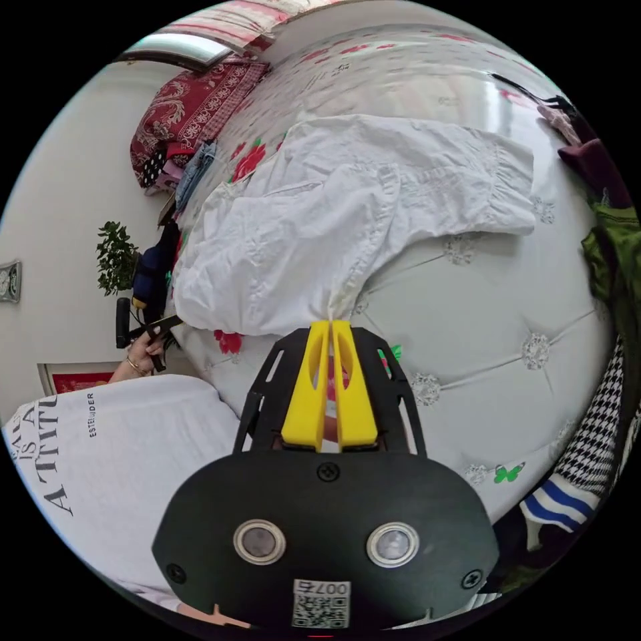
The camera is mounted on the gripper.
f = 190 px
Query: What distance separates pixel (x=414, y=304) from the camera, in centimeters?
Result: 19.1 cm
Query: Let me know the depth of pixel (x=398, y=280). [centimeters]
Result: 20.1 cm
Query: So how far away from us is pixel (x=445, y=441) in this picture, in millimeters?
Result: 161 mm
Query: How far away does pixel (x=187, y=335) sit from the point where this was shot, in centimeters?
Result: 52.9 cm
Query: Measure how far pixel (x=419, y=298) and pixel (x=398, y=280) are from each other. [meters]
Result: 0.032 m
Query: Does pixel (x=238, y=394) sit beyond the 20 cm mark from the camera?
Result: yep
